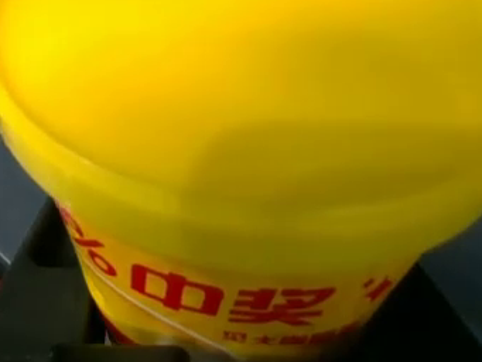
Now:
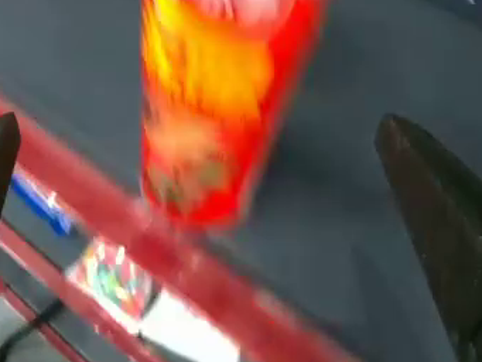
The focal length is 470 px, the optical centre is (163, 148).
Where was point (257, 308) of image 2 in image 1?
out of view
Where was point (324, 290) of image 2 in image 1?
out of view
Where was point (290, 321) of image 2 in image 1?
out of view
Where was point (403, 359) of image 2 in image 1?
out of view
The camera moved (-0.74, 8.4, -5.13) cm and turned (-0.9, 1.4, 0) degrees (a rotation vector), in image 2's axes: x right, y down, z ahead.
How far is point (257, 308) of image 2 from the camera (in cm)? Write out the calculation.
Same point in image 1: out of view, so can't triangulate
Depth: about 23.5 cm
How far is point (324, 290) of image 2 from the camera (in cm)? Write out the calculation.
Same point in image 1: out of view, so can't triangulate
Depth: about 24.1 cm
